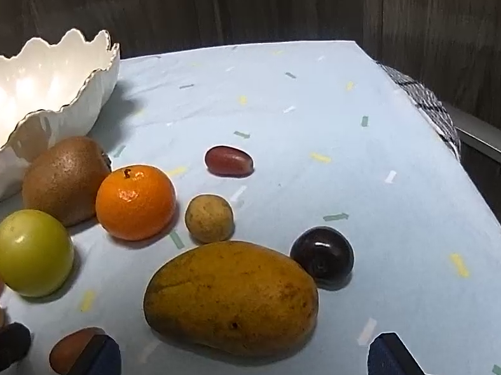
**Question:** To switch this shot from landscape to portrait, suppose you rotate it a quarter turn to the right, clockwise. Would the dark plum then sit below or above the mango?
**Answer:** below

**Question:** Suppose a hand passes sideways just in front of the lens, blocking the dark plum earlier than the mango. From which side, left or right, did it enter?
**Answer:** right

